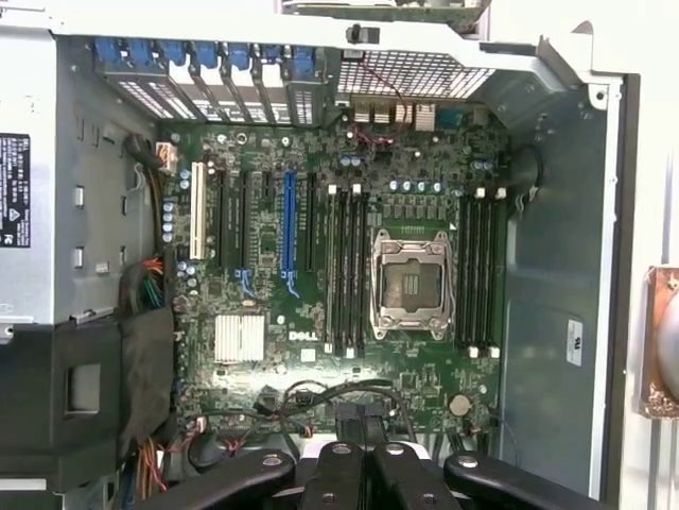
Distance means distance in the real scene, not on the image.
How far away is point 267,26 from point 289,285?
21.2 centimetres

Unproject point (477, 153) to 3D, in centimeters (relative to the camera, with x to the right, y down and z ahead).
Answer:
(13.3, -10.1, 39.7)

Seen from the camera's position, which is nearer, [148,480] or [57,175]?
[57,175]

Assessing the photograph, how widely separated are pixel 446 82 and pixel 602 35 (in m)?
0.105

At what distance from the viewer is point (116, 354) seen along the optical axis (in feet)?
0.875

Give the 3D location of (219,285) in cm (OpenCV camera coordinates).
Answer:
(-11.1, 2.4, 38.7)

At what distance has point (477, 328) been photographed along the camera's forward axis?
15.67 inches

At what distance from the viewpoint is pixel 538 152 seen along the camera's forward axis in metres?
0.346

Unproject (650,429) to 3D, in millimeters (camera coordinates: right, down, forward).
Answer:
(334, 182, 443)

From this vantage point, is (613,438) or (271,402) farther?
(271,402)

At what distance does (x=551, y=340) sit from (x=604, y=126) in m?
0.161

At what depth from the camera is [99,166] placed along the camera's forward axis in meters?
0.285

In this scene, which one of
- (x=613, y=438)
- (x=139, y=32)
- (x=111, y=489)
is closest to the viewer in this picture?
(x=139, y=32)

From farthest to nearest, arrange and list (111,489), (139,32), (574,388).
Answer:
(111,489)
(574,388)
(139,32)

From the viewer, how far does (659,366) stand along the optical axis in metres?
0.428

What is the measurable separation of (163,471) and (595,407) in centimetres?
33.4

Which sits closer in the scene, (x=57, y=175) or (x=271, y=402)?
(x=57, y=175)

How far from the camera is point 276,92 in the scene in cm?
30.3

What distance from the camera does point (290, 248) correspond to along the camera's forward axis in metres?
0.386

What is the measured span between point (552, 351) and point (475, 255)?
0.366ft

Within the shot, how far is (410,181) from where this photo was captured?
15.46 inches

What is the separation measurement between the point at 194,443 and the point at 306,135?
1.001 feet

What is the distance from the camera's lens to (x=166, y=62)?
271 mm
